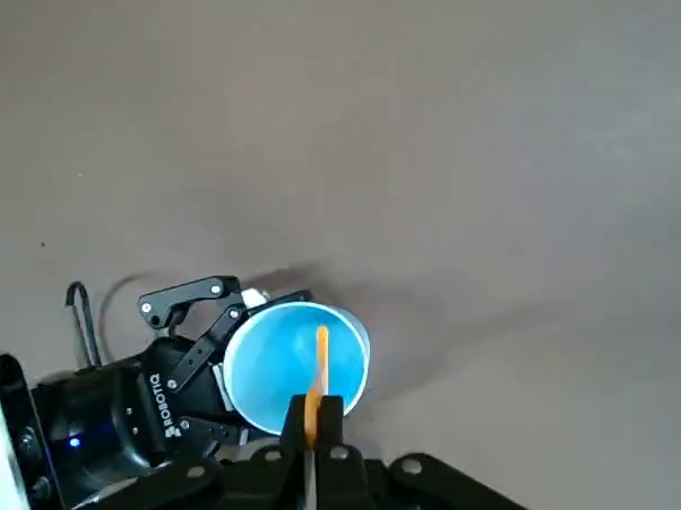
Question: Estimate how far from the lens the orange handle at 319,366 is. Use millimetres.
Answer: 163mm

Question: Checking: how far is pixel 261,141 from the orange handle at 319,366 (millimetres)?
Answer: 222mm

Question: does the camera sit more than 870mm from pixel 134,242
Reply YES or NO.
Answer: NO

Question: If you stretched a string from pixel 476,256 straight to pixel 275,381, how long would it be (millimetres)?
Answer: 155mm

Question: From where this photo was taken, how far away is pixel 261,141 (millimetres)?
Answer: 337mm

